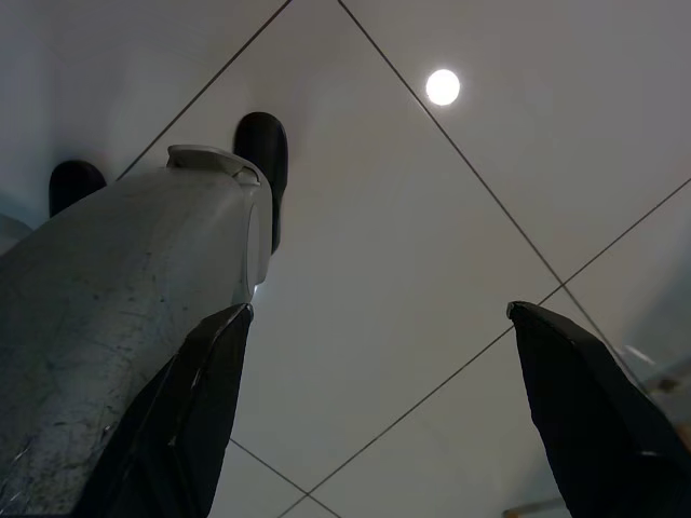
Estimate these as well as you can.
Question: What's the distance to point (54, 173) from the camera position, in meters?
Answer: 0.568 meters or so.

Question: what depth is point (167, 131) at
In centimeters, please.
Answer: That's 58.7 centimeters.

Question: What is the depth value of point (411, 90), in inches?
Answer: 24.1 inches or so.

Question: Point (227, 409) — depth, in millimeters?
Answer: Its depth is about 92 millimeters.

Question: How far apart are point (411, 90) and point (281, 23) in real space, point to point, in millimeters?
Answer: Estimated: 195 millimeters.

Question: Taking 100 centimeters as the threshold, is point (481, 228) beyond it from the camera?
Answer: No

